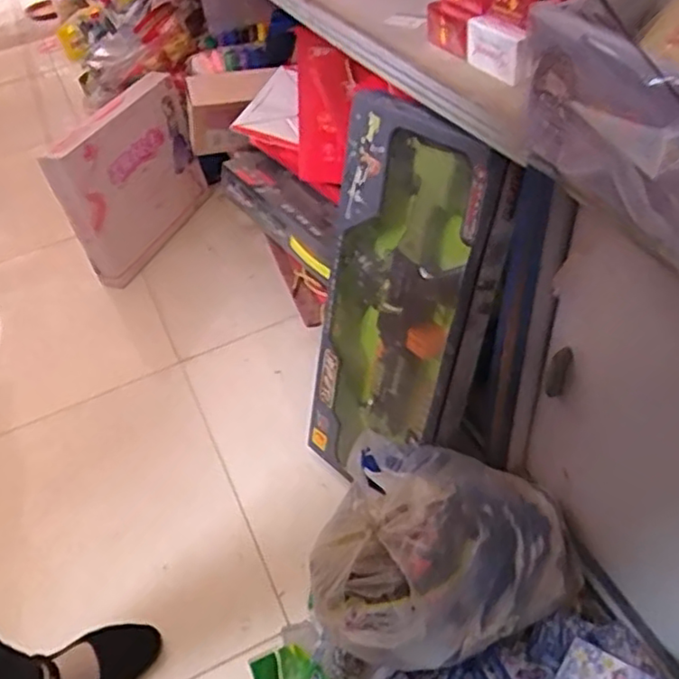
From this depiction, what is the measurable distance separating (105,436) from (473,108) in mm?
872

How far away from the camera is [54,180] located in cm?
128.6

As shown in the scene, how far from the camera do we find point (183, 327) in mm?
1404

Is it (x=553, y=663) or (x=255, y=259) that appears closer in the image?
(x=553, y=663)

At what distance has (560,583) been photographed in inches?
30.30

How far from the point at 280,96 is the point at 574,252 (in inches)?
26.57

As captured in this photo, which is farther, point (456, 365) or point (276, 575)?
point (276, 575)

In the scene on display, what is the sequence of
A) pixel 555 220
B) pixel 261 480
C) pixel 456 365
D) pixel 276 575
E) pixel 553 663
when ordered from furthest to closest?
pixel 261 480, pixel 276 575, pixel 456 365, pixel 553 663, pixel 555 220

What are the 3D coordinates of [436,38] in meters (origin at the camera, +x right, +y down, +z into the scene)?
(0.110, -0.341, 0.743)

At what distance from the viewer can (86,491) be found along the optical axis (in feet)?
3.676

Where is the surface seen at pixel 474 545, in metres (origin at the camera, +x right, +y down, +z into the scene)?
(0.138, 0.211, 0.673)

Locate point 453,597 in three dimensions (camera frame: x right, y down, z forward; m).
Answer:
(0.118, 0.267, 0.680)

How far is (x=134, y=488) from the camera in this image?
1111 mm

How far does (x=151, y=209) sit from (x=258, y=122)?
0.412 meters

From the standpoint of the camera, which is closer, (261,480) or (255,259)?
(261,480)

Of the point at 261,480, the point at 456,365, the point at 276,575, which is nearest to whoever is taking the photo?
the point at 456,365

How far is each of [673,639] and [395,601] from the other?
1.054 feet

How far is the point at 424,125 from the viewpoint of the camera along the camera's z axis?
724 mm

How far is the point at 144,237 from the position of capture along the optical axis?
54.81 inches

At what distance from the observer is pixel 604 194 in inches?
17.18

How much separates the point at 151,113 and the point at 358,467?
37.79 inches

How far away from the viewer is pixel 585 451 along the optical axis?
757mm

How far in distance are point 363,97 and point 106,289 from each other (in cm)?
93.1
